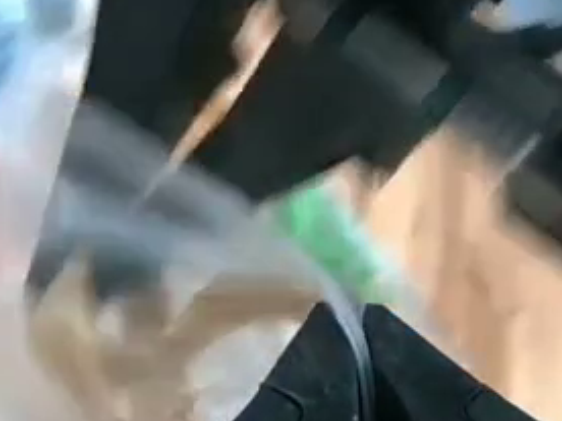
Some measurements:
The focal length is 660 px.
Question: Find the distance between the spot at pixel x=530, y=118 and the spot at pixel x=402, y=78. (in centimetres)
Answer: Roughly 2.4 centimetres.

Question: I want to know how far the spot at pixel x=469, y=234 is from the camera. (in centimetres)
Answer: Roughly 43.3 centimetres.

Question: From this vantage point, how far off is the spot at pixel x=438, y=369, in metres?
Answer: Roughly 0.078 metres.

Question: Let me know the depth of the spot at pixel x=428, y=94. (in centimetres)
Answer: Roughly 11.9 centimetres.

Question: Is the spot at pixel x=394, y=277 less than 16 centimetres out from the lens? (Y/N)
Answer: N.

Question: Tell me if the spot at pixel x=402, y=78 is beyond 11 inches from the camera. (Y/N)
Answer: N.

